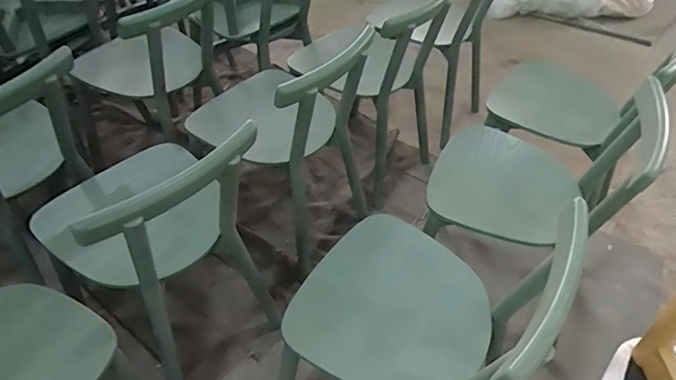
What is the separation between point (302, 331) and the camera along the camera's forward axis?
992mm

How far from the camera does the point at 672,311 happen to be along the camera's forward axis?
72.8 centimetres

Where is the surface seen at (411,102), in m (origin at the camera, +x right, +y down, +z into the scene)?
(0.314, -0.373, 2.056)

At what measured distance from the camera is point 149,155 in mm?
1334

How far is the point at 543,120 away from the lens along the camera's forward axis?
1645mm

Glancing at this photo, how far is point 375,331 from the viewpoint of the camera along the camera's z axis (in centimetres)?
100.1

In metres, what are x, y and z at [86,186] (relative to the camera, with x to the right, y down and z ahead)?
(-0.625, -0.008, 1.192)

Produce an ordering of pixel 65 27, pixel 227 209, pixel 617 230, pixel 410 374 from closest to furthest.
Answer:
1. pixel 410 374
2. pixel 227 209
3. pixel 65 27
4. pixel 617 230

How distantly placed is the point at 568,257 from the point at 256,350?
38.39 inches

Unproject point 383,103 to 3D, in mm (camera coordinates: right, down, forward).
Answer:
(165, -315, 1750)

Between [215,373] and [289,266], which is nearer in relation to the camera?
[215,373]

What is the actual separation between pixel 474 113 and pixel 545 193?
3.857ft

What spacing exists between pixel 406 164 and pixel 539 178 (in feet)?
2.55

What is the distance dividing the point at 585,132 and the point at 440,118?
70.7 centimetres

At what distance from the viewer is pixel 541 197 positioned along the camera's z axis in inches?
55.86

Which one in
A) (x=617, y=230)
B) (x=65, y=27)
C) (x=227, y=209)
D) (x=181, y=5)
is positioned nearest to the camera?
(x=227, y=209)

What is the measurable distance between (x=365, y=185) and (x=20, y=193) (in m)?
1.21

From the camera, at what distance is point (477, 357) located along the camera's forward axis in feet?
3.22

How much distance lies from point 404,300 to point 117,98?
4.342 ft

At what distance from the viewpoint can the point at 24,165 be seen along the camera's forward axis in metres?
1.22

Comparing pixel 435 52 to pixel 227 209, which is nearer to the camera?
pixel 227 209

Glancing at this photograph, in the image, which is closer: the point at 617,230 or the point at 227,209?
the point at 227,209

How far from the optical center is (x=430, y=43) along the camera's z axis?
5.629 ft
